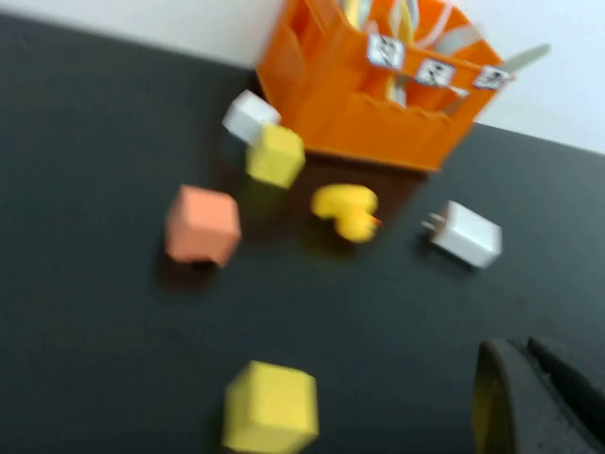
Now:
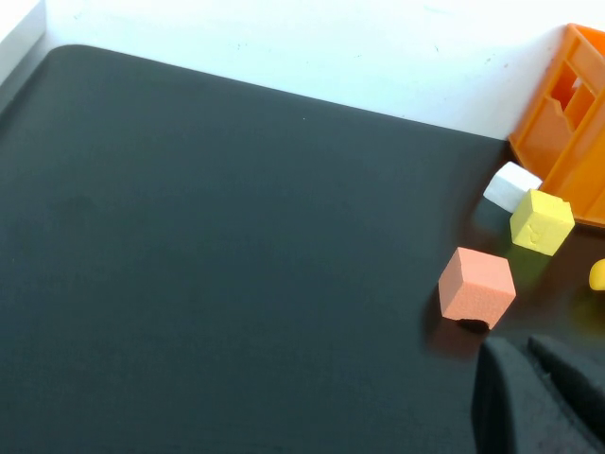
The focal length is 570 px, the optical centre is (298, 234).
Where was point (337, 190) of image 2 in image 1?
[61, 122]
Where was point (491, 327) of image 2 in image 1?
[220, 263]
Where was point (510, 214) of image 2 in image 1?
[247, 146]
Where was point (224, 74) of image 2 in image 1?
out of view
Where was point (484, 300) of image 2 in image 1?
[210, 239]
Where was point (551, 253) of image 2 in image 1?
[285, 185]
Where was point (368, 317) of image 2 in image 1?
[89, 265]
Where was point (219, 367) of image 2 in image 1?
out of view
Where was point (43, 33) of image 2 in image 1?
out of view
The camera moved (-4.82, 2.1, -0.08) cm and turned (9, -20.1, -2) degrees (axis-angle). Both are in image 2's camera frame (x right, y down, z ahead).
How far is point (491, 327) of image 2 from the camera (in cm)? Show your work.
Match in image 1: (220, 263)
Lens distortion: small
With the camera's turn undone = (220, 263) rotated by (-9, 20.1, 2) degrees = (421, 357)
Disparity in x = 421 - 491 = -70 px
Pixels from centre = 421 - 298 = 123 px
Depth = (focal length × move right - pixels from centre × move ahead) / disparity = (570 × (-4.82) - 123 × (-0.08)) / (-70) = (-2747.4 - (-9.84)) / (-70) = -2737.56 / (-70) = 39.1 cm
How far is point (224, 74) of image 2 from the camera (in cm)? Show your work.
Match in image 1: out of view, so can't triangulate
Depth by eye ≈ 57.9 cm
